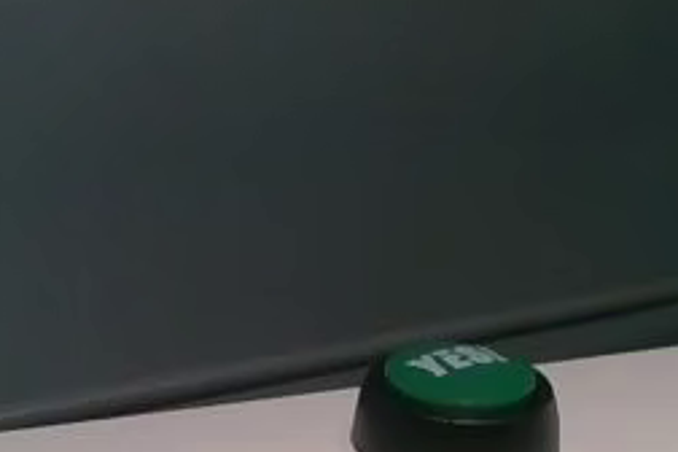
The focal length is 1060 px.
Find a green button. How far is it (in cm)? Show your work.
Pixel: (461, 378)
Opposite edges: (388, 378), (536, 378)
Apparent size = 536 - 388 = 148 px
True size ≈ 6.2 cm
Distance from the camera = focal length · true size / apparent size = 1060 · 6.2 / 148 = 44.4 cm
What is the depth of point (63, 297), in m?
1.002
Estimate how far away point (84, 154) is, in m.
0.964
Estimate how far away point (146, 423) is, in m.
0.491
